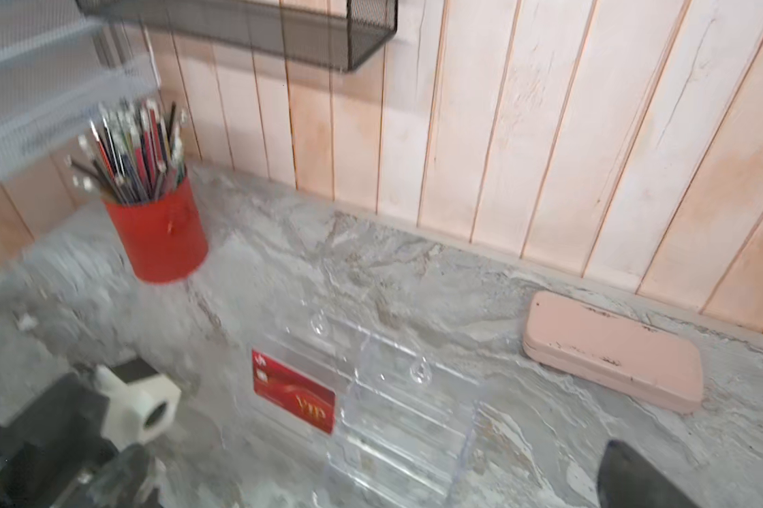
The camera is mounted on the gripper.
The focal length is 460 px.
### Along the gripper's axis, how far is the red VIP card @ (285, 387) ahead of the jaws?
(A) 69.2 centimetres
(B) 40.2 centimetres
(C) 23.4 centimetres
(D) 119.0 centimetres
C

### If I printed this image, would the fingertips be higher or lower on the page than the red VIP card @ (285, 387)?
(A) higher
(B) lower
B

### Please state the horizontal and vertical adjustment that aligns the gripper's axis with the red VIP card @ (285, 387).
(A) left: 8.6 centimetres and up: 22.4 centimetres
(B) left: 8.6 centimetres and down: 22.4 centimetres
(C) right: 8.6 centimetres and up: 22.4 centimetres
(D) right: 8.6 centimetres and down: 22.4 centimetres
B

